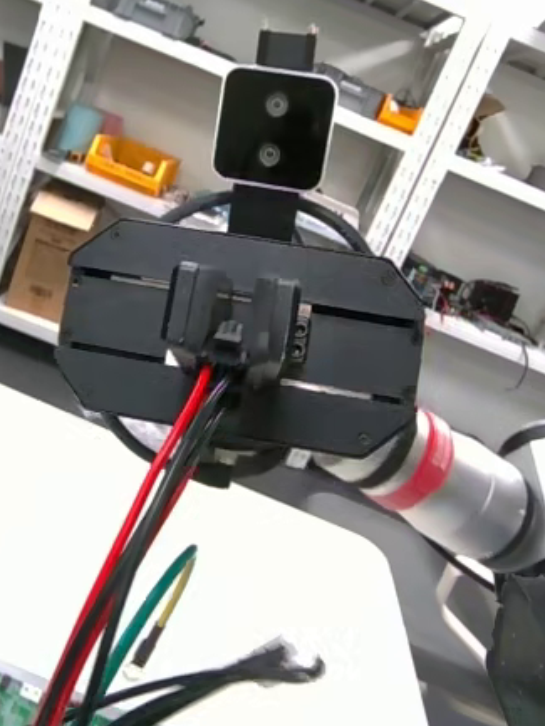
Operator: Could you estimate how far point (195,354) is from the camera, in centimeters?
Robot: 15 centimeters
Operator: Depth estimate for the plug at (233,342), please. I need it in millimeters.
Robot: 149 millimeters
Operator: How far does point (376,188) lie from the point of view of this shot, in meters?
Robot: 2.46 meters
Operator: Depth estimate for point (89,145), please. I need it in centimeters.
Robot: 242 centimeters
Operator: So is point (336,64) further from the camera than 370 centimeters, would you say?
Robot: No
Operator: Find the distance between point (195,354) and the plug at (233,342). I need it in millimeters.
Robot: 9 millimeters
